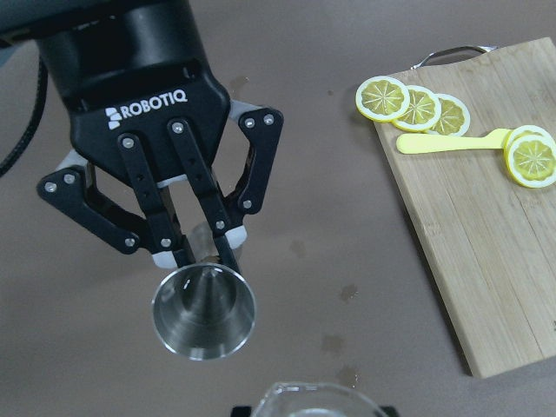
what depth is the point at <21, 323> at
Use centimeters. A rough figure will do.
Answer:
Approx. 39cm
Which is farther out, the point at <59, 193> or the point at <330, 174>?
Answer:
The point at <330, 174>
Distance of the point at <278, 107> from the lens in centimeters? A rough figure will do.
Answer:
Approx. 47cm
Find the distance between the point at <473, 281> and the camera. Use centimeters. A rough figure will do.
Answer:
Approx. 39cm
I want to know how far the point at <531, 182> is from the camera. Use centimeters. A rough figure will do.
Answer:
Approx. 41cm
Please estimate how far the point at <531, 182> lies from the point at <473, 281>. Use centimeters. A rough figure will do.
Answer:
Approx. 12cm
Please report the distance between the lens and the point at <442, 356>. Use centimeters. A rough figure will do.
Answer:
Approx. 38cm
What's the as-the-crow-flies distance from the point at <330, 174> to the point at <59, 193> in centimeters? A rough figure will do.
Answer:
Approx. 29cm
